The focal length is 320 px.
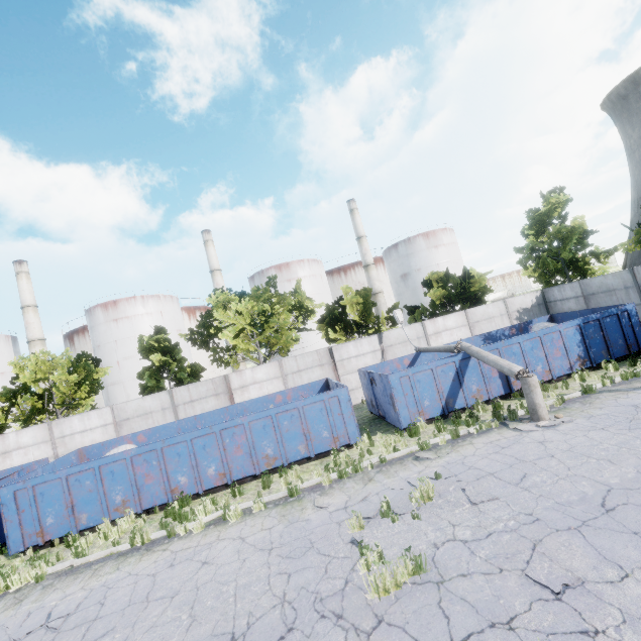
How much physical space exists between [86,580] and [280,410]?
6487mm

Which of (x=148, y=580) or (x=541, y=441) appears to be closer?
(x=148, y=580)

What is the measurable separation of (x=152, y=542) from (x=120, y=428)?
33.4ft

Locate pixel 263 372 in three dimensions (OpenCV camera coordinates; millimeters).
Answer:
(-3261, 3031, 18574)

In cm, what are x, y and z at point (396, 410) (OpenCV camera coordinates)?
(285, 340, 1221)

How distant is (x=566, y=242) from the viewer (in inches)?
826

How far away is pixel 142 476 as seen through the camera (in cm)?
1084

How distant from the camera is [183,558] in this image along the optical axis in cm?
772

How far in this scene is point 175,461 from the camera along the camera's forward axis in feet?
36.2

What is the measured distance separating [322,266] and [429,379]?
4318cm

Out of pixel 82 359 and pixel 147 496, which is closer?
pixel 147 496

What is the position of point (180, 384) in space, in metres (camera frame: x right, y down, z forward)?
(-9.69, 4.40, 22.27)

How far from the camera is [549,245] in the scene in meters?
21.7

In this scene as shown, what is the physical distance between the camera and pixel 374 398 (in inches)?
584

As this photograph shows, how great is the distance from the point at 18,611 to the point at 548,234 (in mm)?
29630

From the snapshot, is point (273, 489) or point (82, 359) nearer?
point (273, 489)

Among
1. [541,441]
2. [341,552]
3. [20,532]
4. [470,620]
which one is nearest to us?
[470,620]

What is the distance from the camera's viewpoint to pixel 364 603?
512 cm

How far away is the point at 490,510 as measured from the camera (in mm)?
6550

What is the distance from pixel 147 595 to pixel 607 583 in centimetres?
812

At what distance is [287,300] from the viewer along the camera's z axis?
22.3 meters

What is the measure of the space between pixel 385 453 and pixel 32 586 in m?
10.1

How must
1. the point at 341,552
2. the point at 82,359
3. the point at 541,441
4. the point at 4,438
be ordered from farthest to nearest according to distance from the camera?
the point at 82,359 → the point at 4,438 → the point at 541,441 → the point at 341,552
